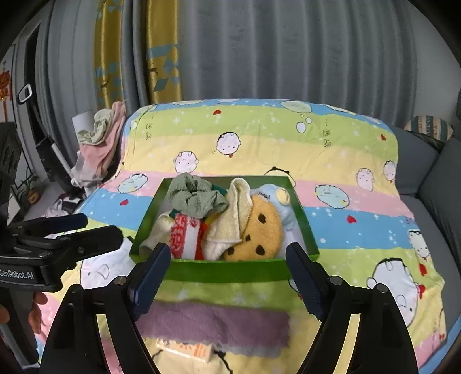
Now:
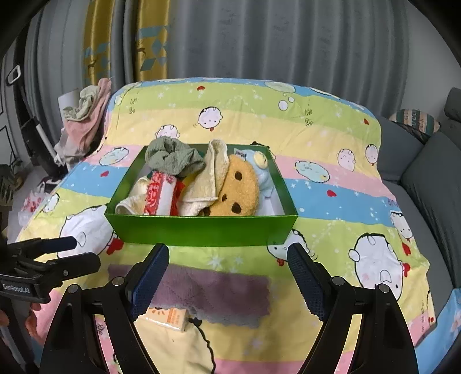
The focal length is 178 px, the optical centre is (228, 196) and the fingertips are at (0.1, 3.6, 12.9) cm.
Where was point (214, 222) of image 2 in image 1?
[238, 265]
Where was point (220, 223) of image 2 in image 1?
[245, 266]
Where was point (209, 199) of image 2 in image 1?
[234, 241]
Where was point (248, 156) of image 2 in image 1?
[271, 197]
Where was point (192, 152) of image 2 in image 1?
[215, 195]
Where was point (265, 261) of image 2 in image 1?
[286, 296]
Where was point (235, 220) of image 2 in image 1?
[259, 263]
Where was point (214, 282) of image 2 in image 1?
[238, 318]
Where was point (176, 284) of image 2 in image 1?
[202, 321]
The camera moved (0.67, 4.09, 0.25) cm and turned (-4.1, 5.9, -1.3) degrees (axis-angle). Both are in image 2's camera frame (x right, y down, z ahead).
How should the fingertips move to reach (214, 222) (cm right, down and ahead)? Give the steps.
Match in image 1: (238, 265)
Lens distortion: too large to triangulate
Depth by eye ≈ 22.0 cm
Right of the camera = (x − centre x) × depth / focal length = (214 − 228) × 22.0 / 178 = -1.7 cm
Down from the camera = (y − centre y) × depth / focal length = (222 − 196) × 22.0 / 178 = 3.2 cm
Offset = (right, down, depth) − fingertips = (-1.7, 3.2, 22.0) − (0.1, 3.6, 12.9) = (-1.8, -0.4, 9.1) cm
Would the fingertips close on that exact spot? no
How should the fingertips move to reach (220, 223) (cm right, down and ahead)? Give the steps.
Match in image 1: (245, 266)
Lens distortion: too large to triangulate
Depth by eye ≈ 22.1 cm
Right of the camera = (x − centre x) × depth / focal length = (220 − 228) × 22.1 / 178 = -1.0 cm
Down from the camera = (y − centre y) × depth / focal length = (223 − 196) × 22.1 / 178 = 3.4 cm
Offset = (right, down, depth) − fingertips = (-1.0, 3.4, 22.1) − (0.1, 3.6, 12.9) = (-1.1, -0.2, 9.2) cm
Would the fingertips close on that exact spot? no
